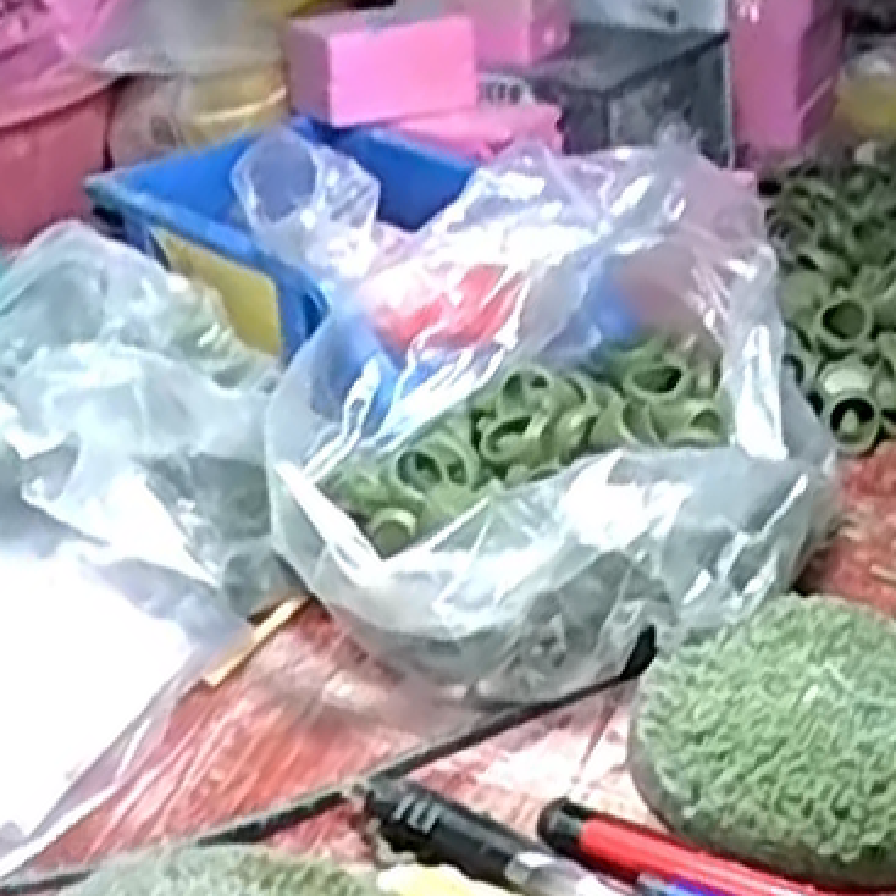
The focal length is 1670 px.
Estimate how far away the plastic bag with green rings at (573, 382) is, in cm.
54.2
